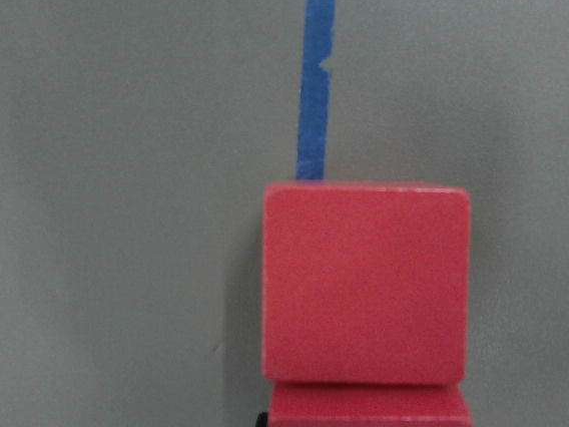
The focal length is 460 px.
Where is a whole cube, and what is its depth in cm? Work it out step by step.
Location: (365, 283)
Endpoints: (264, 282), (467, 284)
Size in the image = √((467 - 264)² + (284 - 282)²) = 203 px
Actual size ≈ 5.1 cm
Depth = focal length × actual size / size in the image = 460 × 5.1 / 203 = 11.6 cm
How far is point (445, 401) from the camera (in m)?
0.117
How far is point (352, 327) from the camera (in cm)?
11.6
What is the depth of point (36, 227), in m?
0.164
